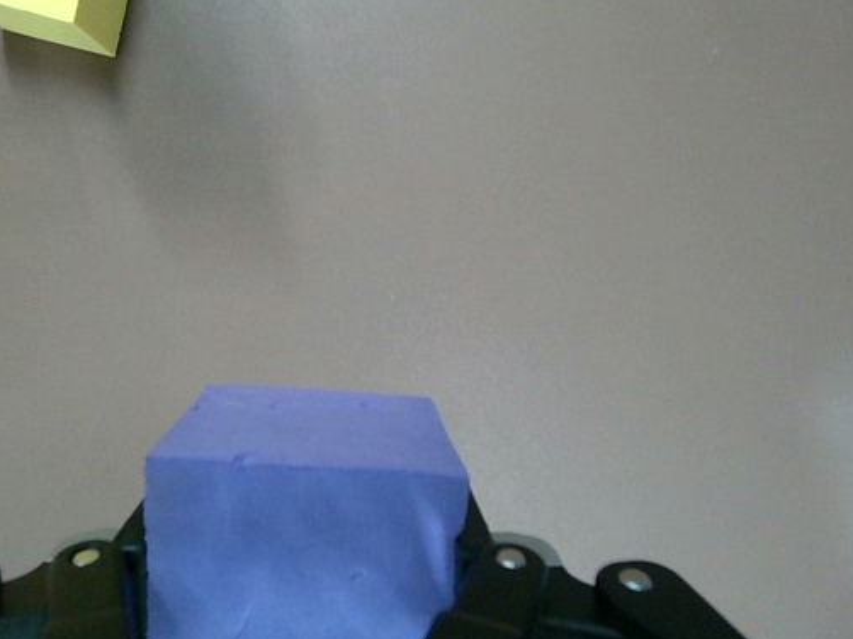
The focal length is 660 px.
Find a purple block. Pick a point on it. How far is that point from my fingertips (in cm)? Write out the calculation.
Where the fingertips would meet: at (314, 524), depth ≈ 16.4 cm
Purple block: at (306, 510), depth ≈ 11.8 cm
Ahead = object depth − fingertip depth = 11.8 − 16.4 = -4.6 cm
Right of the fingertips ≈ 0.2 cm
Down from the fingertips ≈ -2.0 cm
Total distance = √(ahead² + right² + down²) = √((-4.6)² + 0.2² + (-2.0)²) = 5.0 cm
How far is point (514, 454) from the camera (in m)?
0.388
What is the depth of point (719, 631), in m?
0.095
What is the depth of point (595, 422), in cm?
38.8
